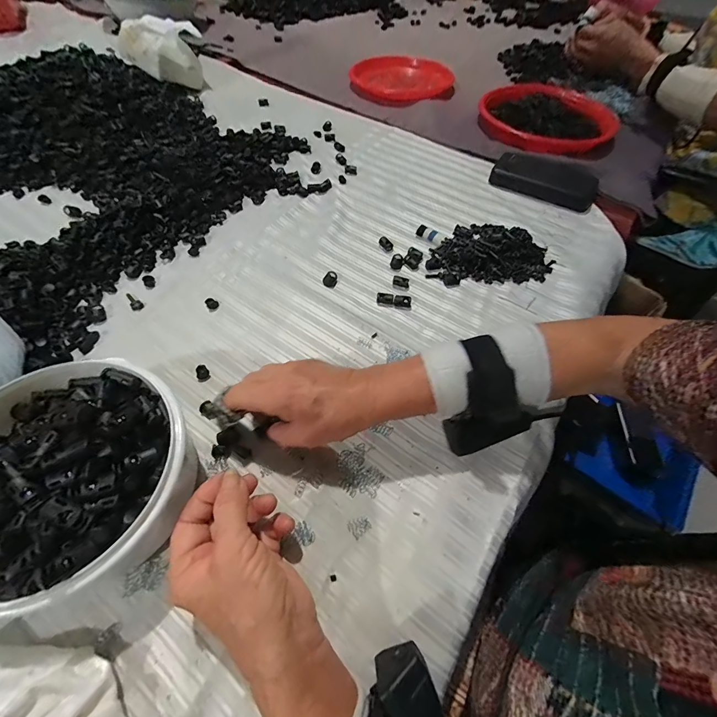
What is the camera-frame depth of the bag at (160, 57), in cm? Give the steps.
Opposite edges: (116, 42), (202, 67)
Actual size parallel to the image plane: about 17.7 cm
Size in the image = sqrt((202 - 116)^2 + (67 - 42)^2) = 90 px
Focal length: about 350 px
Depth = focal length * actual size / size in the image = 350 * 17.7 / 90 = 68.8 cm
